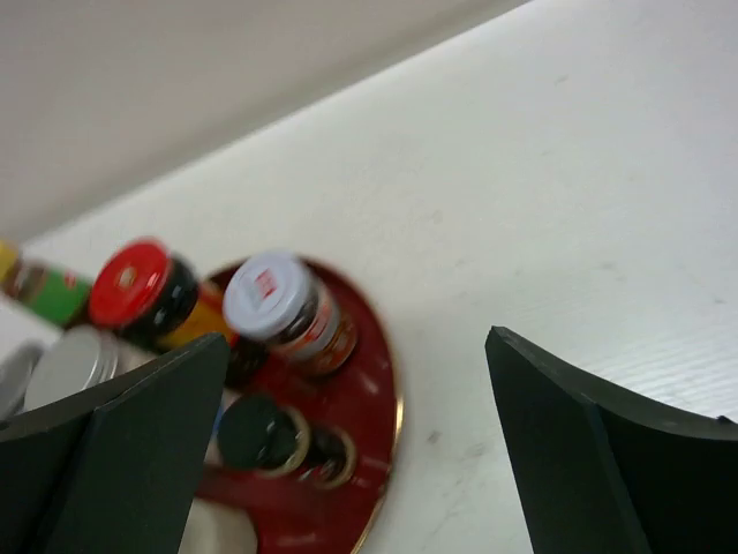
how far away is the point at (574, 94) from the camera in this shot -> ~40.4 cm.
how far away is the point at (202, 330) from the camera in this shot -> ~33.1 cm.
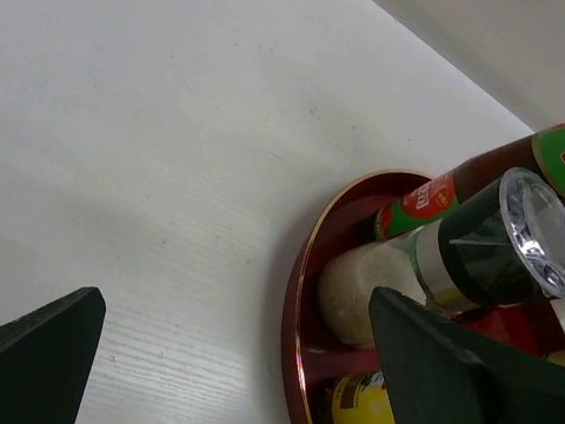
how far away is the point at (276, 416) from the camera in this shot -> ~24.5 cm.
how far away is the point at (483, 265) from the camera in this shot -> ~20.6 cm.
